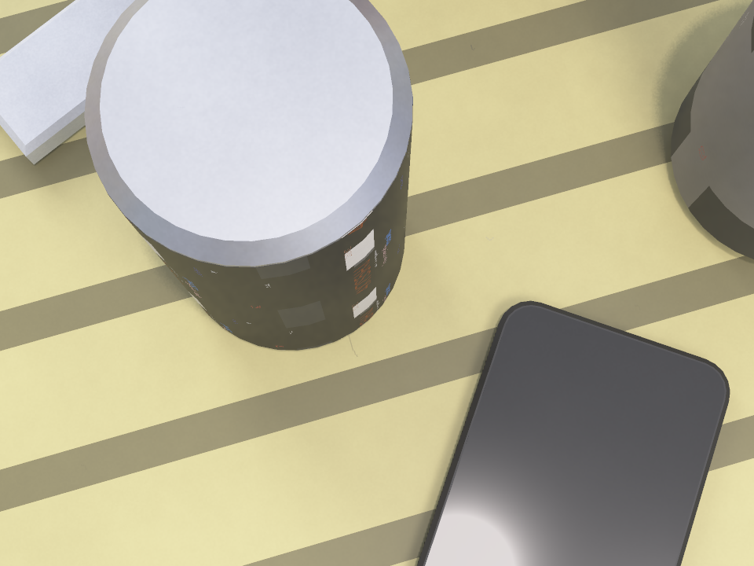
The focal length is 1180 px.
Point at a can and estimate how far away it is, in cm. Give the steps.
Pixel: (260, 156)
Opposite edges: (98, 175), (408, 175)
Apparent span = 408 − 98 = 310 px
Actual span ≈ 6.3 cm
Distance = focal length × actual span / apparent span = 1180 × 6.3 / 310 = 24.0 cm
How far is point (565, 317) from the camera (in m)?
0.340
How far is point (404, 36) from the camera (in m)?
0.366
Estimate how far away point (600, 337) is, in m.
0.338
